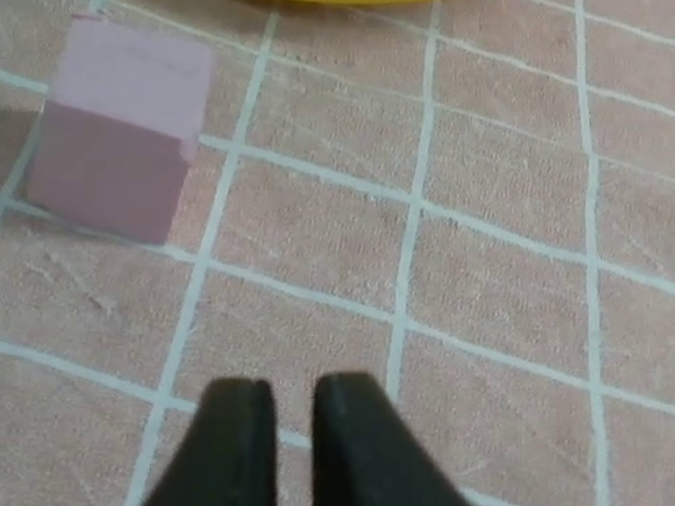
Input: Please estimate the real-world length of the cube, taking its longest visible dimension.
Output: It measures roughly 4.6 centimeters.
Input: To pick up the cube, how wide is it across?
Output: The cube: about 3.3 centimeters.
Input: camera to the cube distance pls
Output: It's roughly 26.1 centimeters from the lens.
